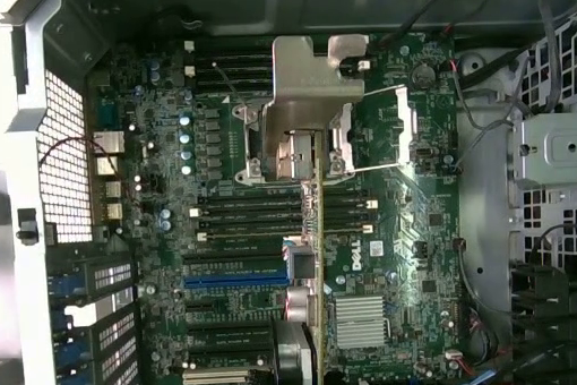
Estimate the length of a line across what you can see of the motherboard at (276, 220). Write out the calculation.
Real span ≈ 29.7 cm
Opposite edges: (119, 233), (457, 207)
Apparent span = sqrt((457 - 119)^2 + (233 - 207)^2) = 339 px
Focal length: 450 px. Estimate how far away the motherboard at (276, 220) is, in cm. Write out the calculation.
Distance from the camera = focal length * real span / apparent span = 450 * 29.7 / 339 = 39.4 cm
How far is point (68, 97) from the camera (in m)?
0.31
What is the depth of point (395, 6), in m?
0.34
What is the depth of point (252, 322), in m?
0.39
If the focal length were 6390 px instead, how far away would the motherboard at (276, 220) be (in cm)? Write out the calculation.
Distance from the camera = focal length * real span / apparent span = 6390 * 29.7 / 339 = 559.8 cm
